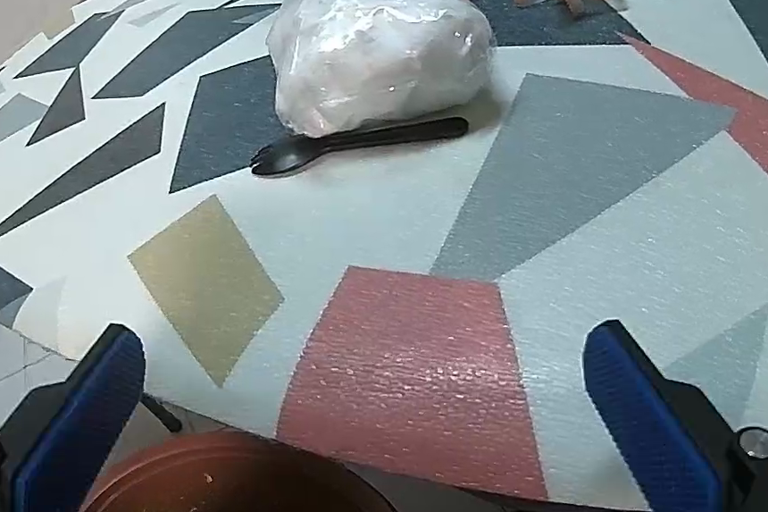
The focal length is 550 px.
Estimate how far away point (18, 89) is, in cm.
46.1
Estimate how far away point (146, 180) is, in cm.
27.9
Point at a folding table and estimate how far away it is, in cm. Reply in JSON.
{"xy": [679, 248], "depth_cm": 16.8}
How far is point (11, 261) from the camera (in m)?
0.252
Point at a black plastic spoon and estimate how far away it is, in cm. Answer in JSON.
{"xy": [357, 146], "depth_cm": 25.7}
